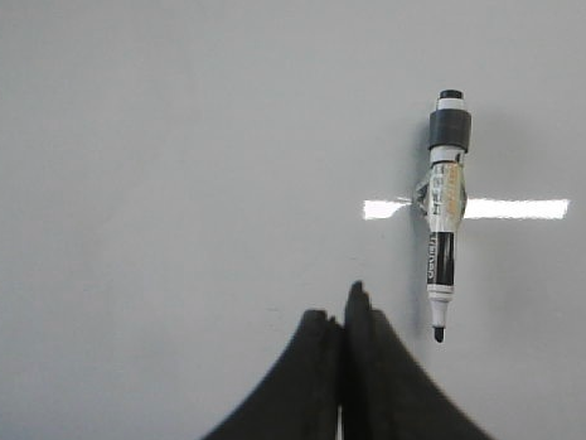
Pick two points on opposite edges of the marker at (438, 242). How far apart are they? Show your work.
Physical span ≈ 13.3 cm
Edge pixels: (433, 328), (448, 90)
Span in pixels = √((448 − 433)² + (328 − 90)²) = 238 px
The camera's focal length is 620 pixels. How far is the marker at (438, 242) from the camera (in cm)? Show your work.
Distance = focal length × physical span ÷ span in pixels = 620 × 13.3 ÷ 238 = 34.6 cm
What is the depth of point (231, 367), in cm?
35.0
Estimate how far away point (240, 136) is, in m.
0.363
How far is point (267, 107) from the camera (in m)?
0.366
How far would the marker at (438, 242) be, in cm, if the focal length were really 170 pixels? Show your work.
Distance = focal length × physical span ÷ span in pixels = 170 × 13.3 ÷ 238 = 9.5 cm
